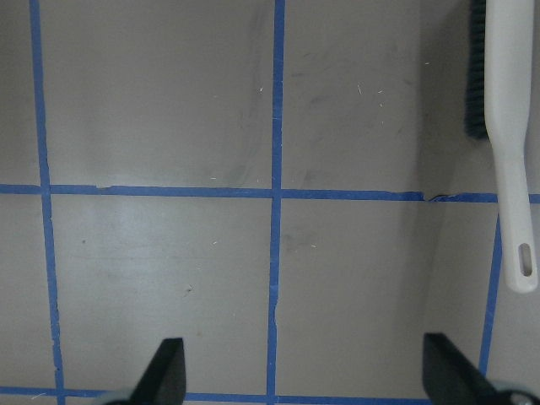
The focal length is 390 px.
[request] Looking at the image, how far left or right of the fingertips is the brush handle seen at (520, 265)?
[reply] Maybe 0.198 metres right.
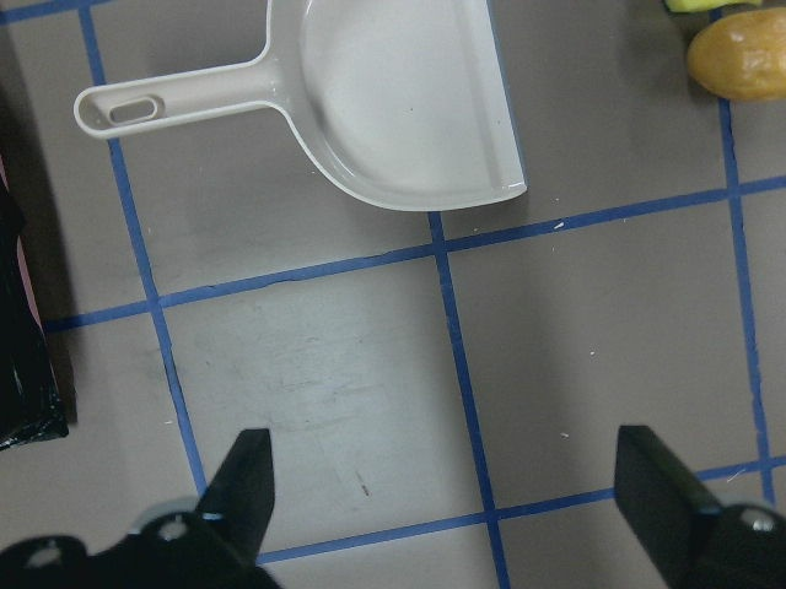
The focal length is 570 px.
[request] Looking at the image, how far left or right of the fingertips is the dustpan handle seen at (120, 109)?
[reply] Maybe 0.205 metres left.
